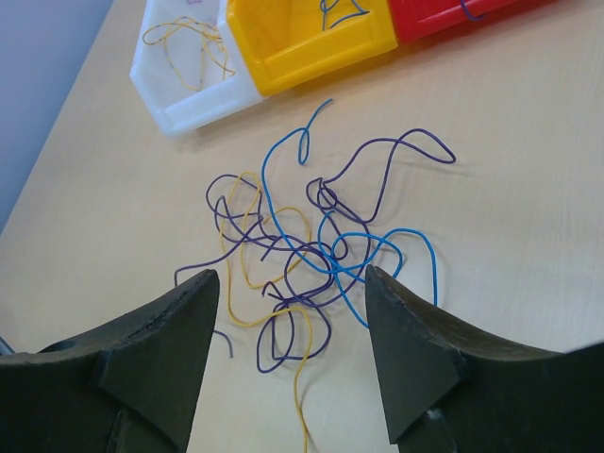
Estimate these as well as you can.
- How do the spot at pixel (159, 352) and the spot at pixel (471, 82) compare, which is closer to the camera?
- Looks like the spot at pixel (159, 352).
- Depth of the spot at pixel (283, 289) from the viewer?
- 28.2 cm from the camera.
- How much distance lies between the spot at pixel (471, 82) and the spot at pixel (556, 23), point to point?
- It's about 6.0 cm.
